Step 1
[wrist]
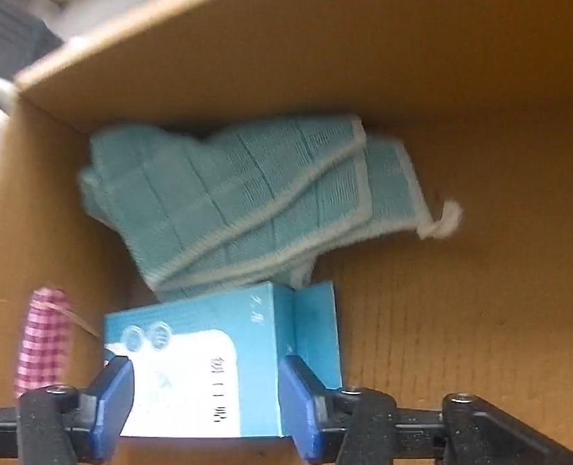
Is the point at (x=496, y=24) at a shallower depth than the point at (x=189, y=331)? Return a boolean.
True
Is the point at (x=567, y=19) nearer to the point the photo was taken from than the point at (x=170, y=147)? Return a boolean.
True
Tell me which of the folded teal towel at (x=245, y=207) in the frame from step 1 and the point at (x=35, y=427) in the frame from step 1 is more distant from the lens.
The folded teal towel at (x=245, y=207) in the frame from step 1, it's more distant.
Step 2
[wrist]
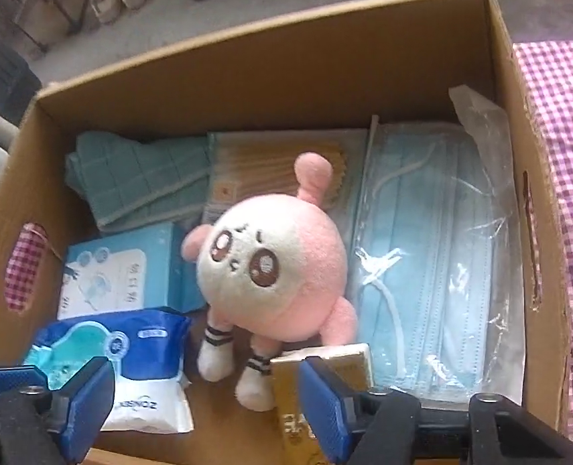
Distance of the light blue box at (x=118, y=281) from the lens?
Depth: 373 mm.
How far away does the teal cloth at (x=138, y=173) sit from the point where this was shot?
About 400 mm.
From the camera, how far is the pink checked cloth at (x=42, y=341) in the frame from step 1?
The depth is 240 mm.
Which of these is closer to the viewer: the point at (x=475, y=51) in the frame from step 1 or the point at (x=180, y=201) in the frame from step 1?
The point at (x=475, y=51) in the frame from step 1.
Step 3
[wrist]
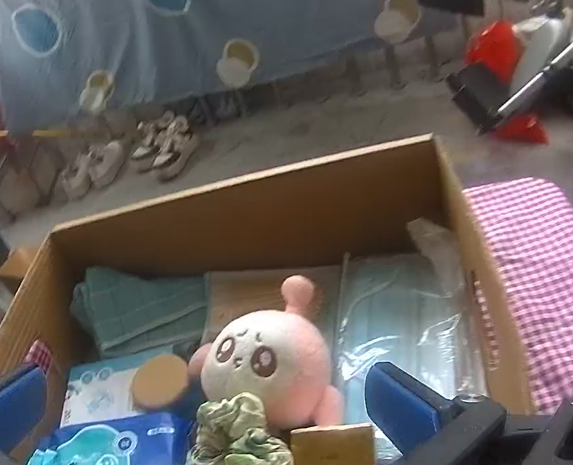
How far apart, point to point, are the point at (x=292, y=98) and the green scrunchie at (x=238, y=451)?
1661 mm
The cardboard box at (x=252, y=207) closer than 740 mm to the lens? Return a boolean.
True
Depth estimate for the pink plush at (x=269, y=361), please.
Around 323 mm.
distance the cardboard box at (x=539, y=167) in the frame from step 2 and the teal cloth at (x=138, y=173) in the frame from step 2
I get 306 mm.
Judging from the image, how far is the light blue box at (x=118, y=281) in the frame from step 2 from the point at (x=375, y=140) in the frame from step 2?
roughly 221 mm
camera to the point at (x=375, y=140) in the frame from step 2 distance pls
Somewhere near 350 mm.
